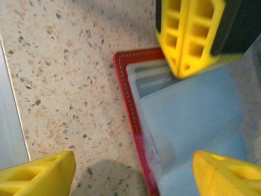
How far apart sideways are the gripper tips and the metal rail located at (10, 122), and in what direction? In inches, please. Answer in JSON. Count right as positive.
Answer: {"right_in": -2.7}
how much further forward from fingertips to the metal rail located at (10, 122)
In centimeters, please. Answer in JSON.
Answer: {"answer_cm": 0.6}
